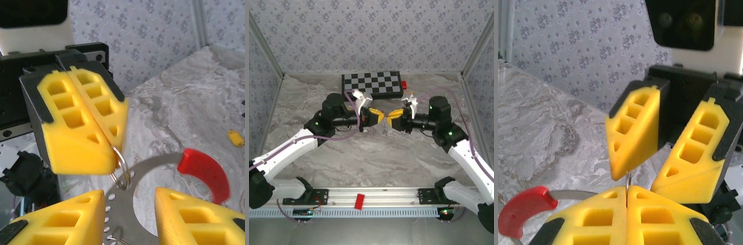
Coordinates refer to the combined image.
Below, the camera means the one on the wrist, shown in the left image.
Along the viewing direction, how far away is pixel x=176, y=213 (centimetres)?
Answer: About 6.7 centimetres
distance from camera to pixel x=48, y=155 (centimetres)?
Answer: About 10.5 centimetres
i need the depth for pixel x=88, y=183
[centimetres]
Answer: About 52.0 centimetres
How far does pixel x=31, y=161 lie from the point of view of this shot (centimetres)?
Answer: About 47.1 centimetres
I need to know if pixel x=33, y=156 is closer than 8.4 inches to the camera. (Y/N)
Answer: N
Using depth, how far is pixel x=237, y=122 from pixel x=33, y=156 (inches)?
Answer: About 19.5 inches
